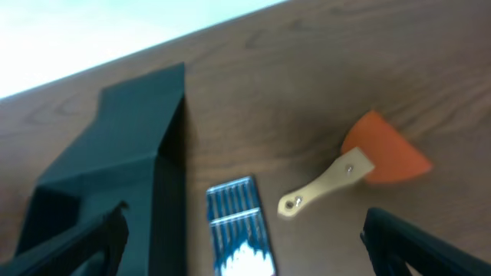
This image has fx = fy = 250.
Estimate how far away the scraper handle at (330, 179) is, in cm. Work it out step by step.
Actual size ≈ 13.4 cm
Edges: (279, 213), (366, 157)
Apparent size = sqrt((366 - 279)^2 + (213 - 157)^2) = 103 px
Depth = focal length * actual size / apparent size = 250 * 13.4 / 103 = 32.5 cm
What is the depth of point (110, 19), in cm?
49.1
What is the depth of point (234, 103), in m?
0.420
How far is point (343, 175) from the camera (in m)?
0.319
